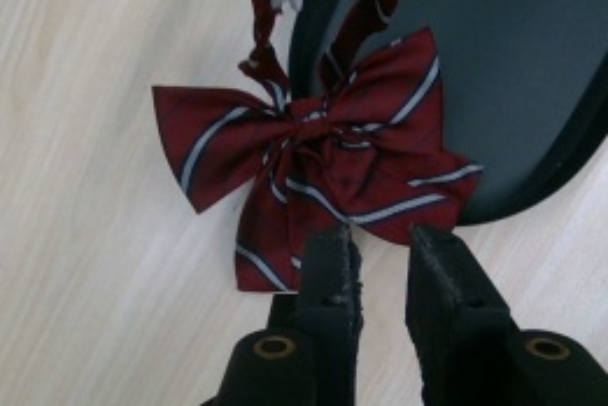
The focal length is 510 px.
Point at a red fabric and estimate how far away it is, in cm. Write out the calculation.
Pixel: (341, 155)
Edge pixels: (172, 171), (437, 68)
Size in the image = sqrt((437 - 172)**2 + (171 - 68)**2) = 284 px
Actual size ~ 12.7 cm
Depth = focal length * actual size / size in the image = 510 * 12.7 / 284 = 22.8 cm
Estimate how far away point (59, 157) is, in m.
0.290
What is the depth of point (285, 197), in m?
0.242
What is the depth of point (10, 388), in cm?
30.9
